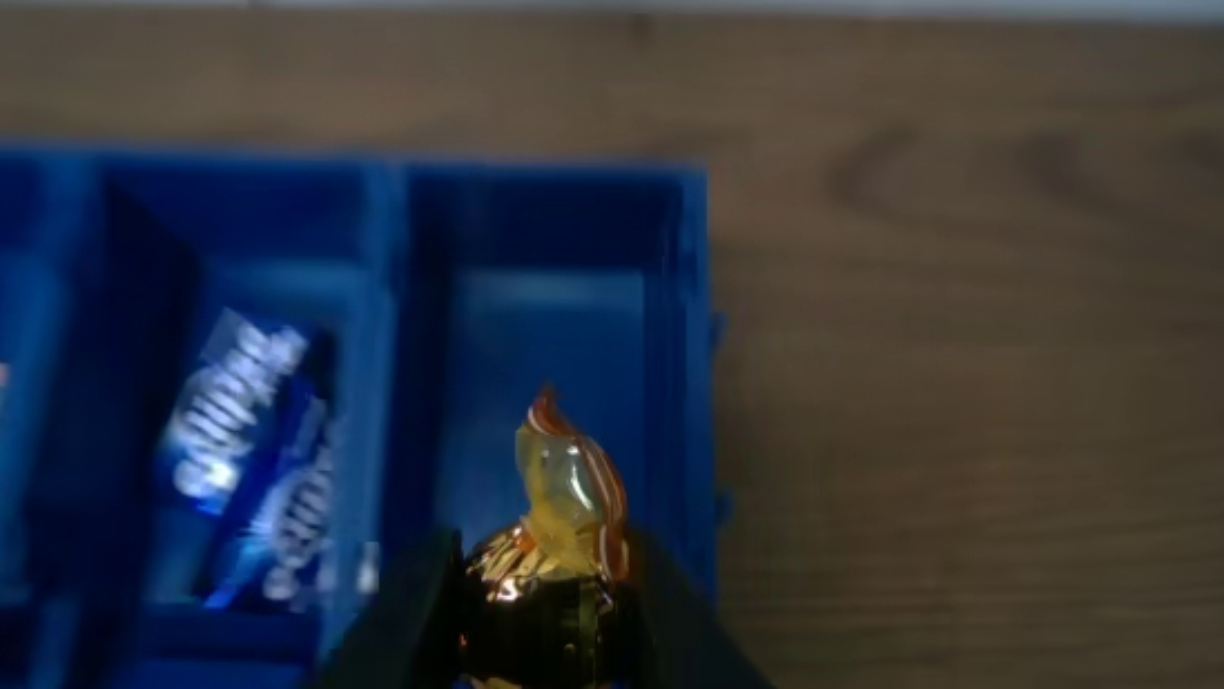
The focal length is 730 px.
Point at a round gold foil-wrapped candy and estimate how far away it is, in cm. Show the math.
Location: (545, 638)
Edge pixels: (476, 546), (625, 546)
Size in pixels = 625 − 476 = 149 px
True size ≈ 1.8 cm
Depth = focal length × true size / size in pixels = 730 × 1.8 / 149 = 8.8 cm
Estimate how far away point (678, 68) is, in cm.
33.6
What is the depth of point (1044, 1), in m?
0.32
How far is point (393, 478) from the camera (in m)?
0.21
